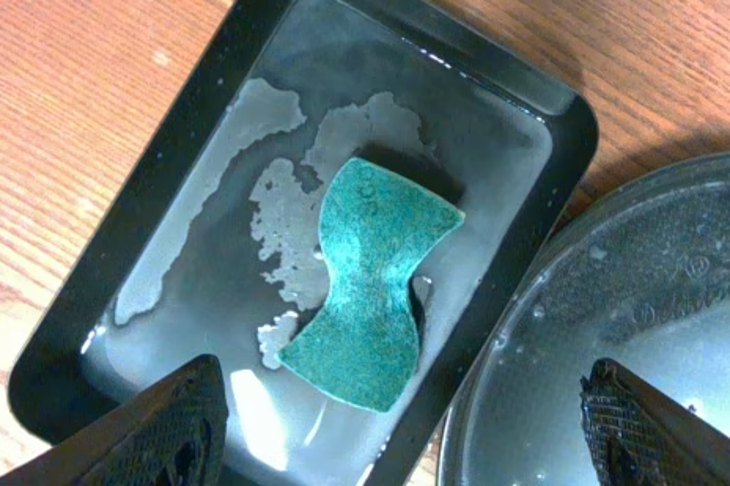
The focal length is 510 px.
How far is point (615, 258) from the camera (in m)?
0.28
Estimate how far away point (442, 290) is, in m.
0.28
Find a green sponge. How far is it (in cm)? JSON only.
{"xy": [372, 282], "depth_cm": 25.7}
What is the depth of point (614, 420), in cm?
8.5
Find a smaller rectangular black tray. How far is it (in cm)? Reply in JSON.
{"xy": [183, 173], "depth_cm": 27.6}
